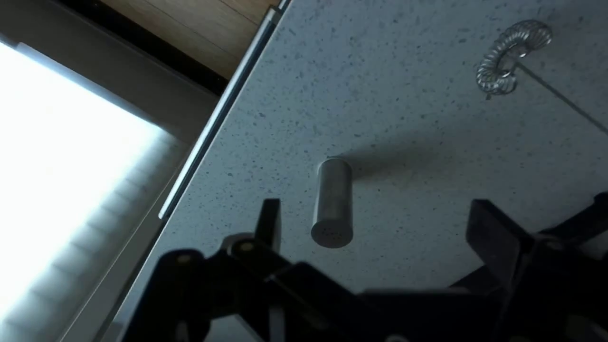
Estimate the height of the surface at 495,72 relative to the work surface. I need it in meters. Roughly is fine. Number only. 0.03
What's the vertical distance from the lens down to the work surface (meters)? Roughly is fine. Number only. 0.27
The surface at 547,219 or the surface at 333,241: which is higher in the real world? surface at 333,241
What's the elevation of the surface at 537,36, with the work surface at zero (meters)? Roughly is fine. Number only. 0.03
